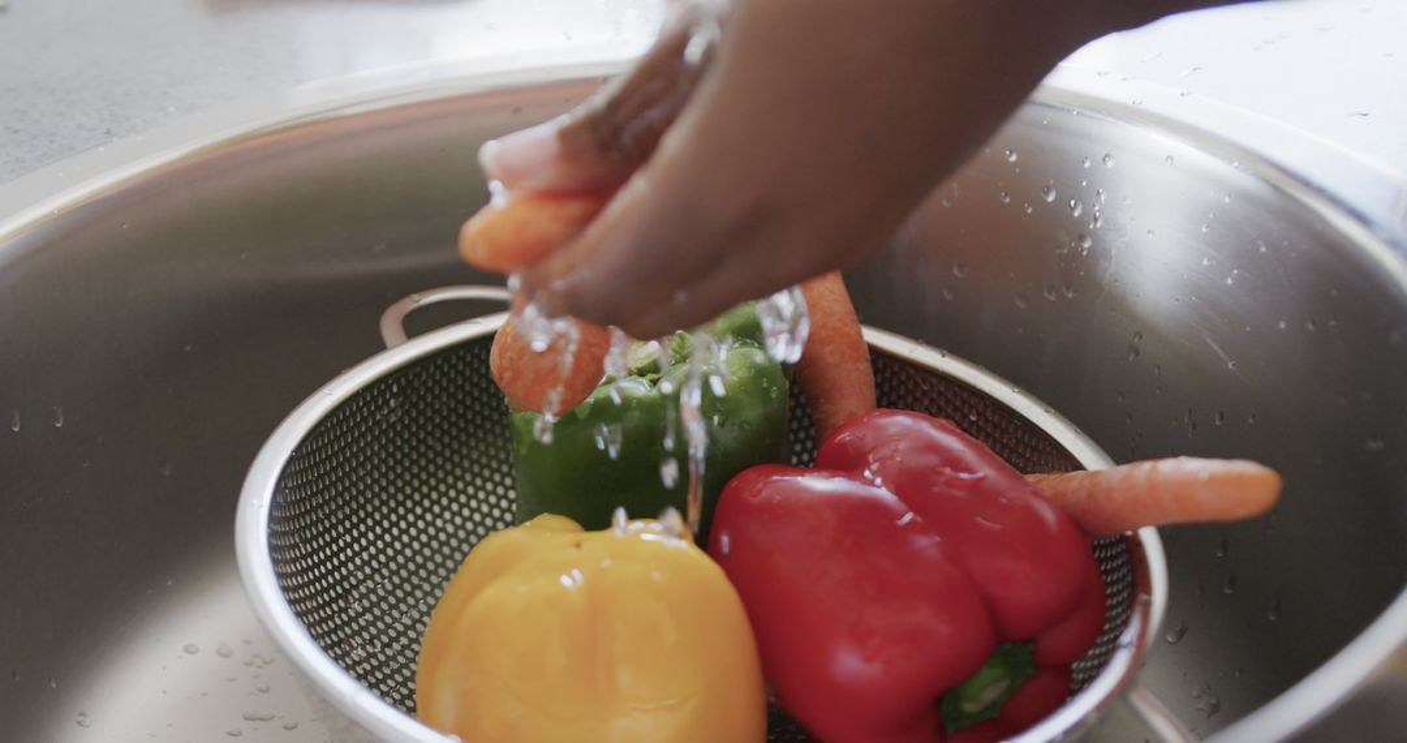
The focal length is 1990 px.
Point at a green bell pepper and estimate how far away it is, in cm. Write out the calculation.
Pixel: (652, 432)
Opposite edges: (520, 494), (784, 370)
Size in the image = √((784 - 520)² + (494 - 370)²) = 292 px
Physical size ≈ 8.7 cm
Distance = focal length · physical size / size in the image = 1990 · 8.7 / 292 = 59.3 cm
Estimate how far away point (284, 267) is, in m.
0.657
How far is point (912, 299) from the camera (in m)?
0.689
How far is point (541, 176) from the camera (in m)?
0.417
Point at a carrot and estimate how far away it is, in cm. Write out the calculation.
Pixel: (1161, 494)
Opposite edges: (1045, 497), (1279, 489)
Size in the image = √((1279 - 1045)² + (497 - 489)²) = 234 px
Physical size ≈ 6.2 cm
Distance = focal length · physical size / size in the image = 1990 · 6.2 / 234 = 52.7 cm
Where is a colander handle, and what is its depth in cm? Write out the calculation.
Pixel: (433, 297)
Opposite edges: (382, 323), (503, 287)
Size in the image = √((503 - 382)² + (323 - 287)²) = 126 px
Physical size ≈ 4.2 cm
Distance = focal length · physical size / size in the image = 1990 · 4.2 / 126 = 66.3 cm
